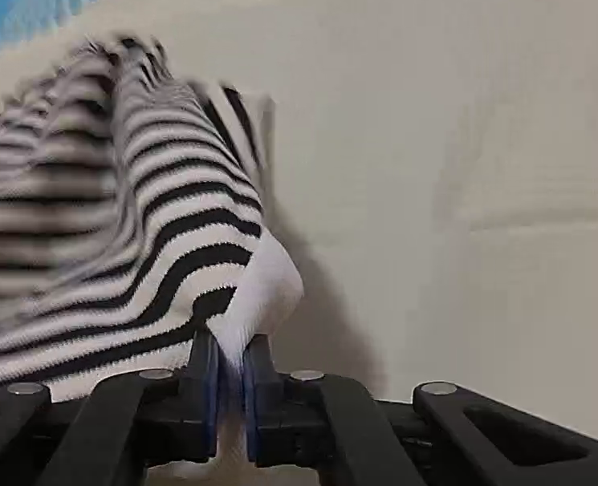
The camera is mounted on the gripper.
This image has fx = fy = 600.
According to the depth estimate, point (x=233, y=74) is 0.349m from the camera.
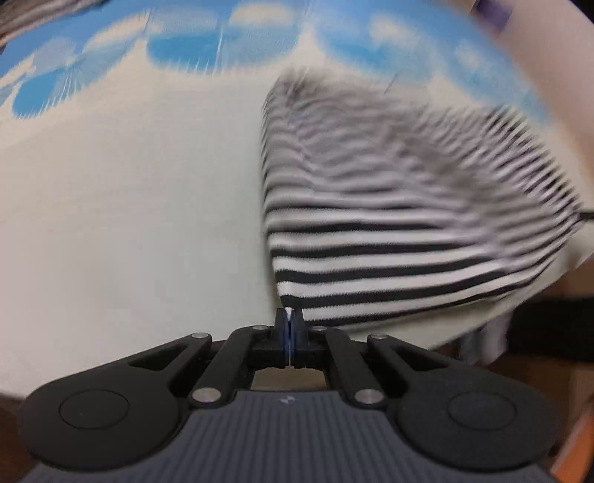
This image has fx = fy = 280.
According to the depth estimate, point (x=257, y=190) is 0.257m from the camera.
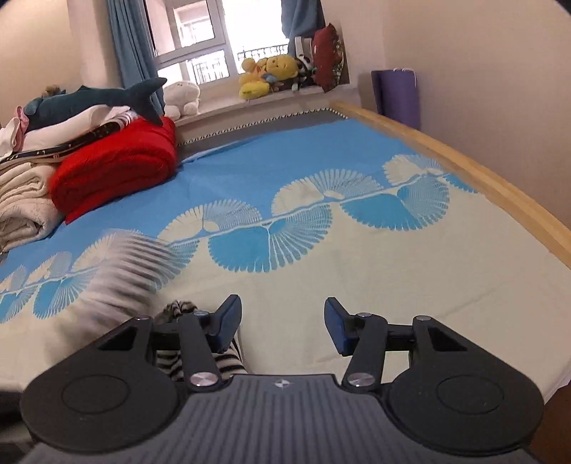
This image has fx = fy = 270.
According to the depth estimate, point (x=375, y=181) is 0.611m from the camera.
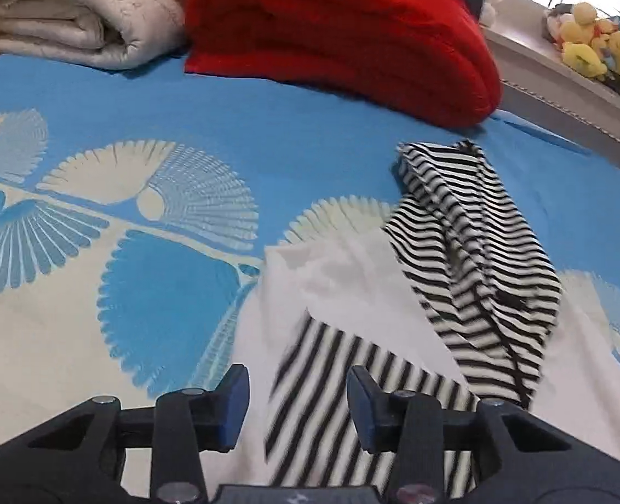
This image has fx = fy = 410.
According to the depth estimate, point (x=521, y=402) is 0.317m from the camera.
